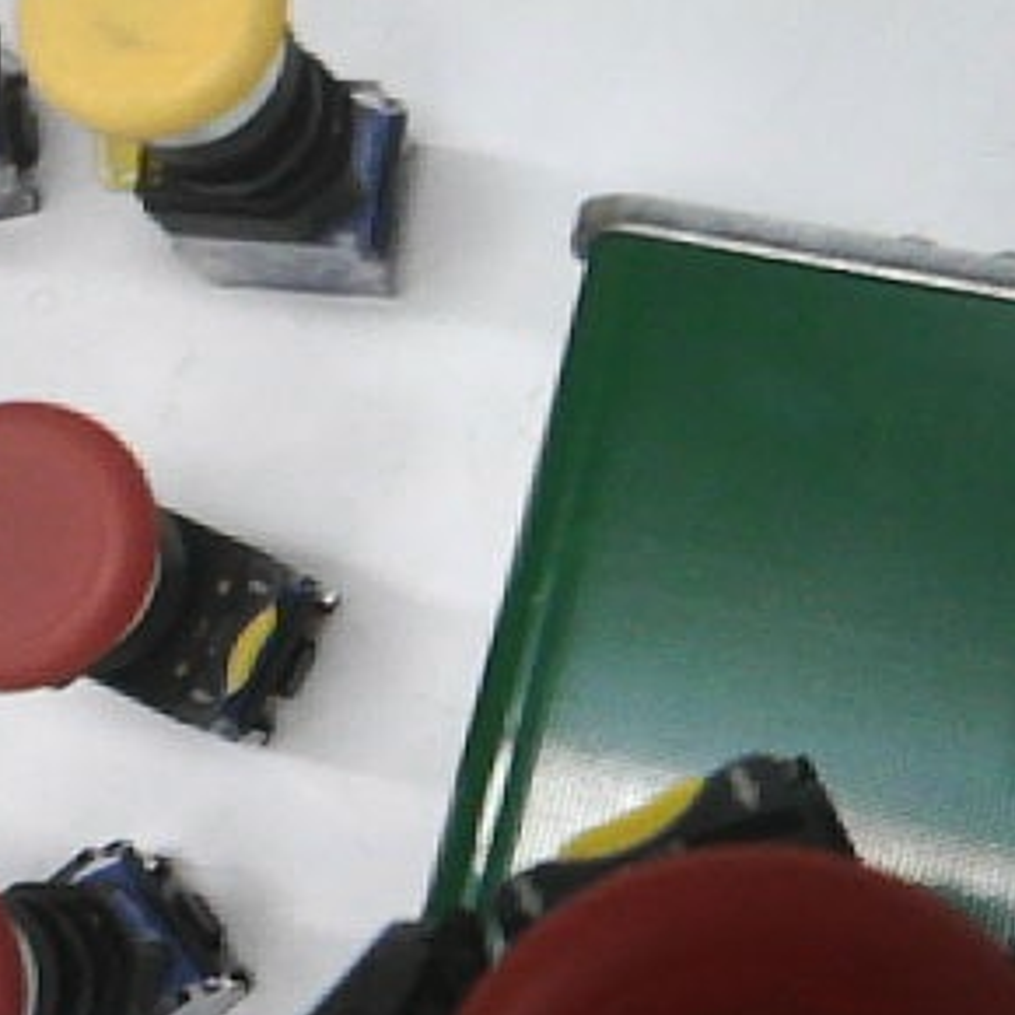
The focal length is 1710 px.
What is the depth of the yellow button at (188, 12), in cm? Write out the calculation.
Physical span ≈ 3.6 cm
Edges: (22, 12), (285, 12)
Apparent span = 285 − 22 = 263 px
Distance = focal length × physical span ÷ apparent span = 1710 × 3.6 ÷ 263 = 23.4 cm
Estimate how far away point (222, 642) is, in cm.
25.6
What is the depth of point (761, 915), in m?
0.100
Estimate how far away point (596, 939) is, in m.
0.100
